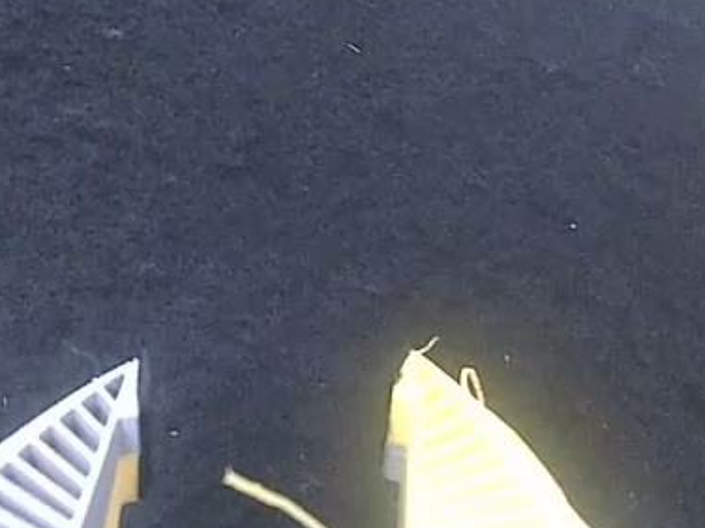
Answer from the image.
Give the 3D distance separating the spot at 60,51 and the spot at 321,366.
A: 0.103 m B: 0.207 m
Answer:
A: 0.103 m
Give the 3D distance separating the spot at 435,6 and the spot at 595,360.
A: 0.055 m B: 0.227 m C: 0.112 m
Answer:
C: 0.112 m
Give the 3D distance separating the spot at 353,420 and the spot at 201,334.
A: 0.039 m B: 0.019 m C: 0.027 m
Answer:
A: 0.039 m
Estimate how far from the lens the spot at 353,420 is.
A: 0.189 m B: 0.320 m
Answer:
A: 0.189 m
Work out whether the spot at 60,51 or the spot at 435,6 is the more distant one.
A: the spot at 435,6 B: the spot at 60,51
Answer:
A: the spot at 435,6
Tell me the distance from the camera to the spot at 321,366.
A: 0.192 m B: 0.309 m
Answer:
A: 0.192 m
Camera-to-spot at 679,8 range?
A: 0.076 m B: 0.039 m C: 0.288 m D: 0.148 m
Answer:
C: 0.288 m
